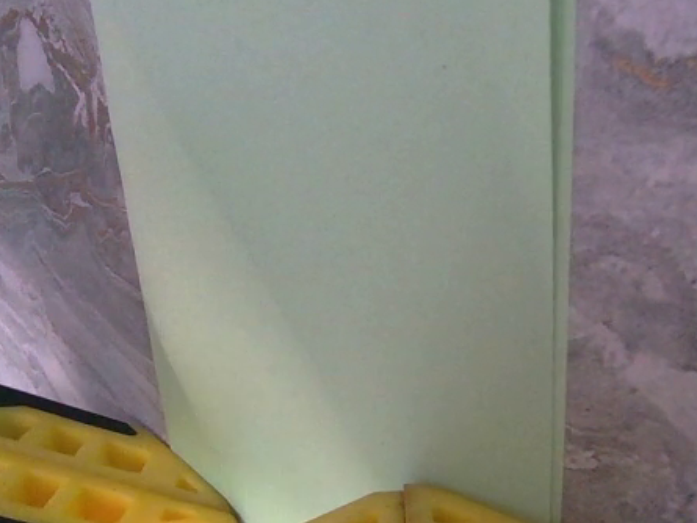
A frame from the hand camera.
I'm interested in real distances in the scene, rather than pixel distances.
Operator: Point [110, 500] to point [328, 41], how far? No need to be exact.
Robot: 10 cm
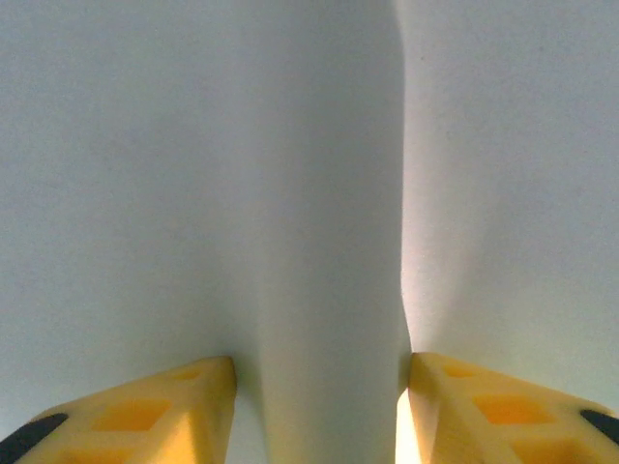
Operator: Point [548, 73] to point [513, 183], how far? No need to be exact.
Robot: 2 cm
